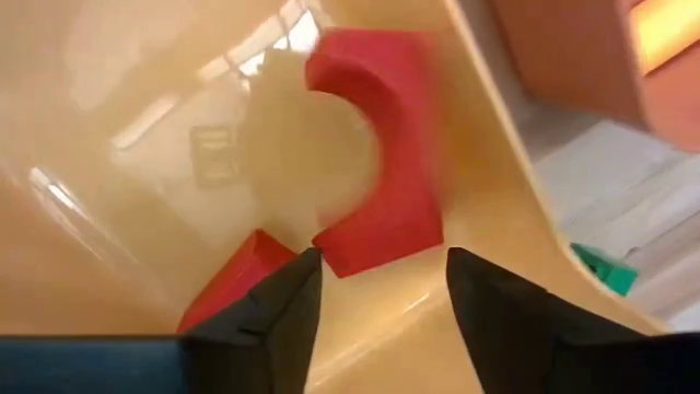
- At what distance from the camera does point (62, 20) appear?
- Point (62, 20) sits about 12.8 cm away.
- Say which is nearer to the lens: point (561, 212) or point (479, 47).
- Point (479, 47) is closest.
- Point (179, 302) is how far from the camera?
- That's 17.1 cm.
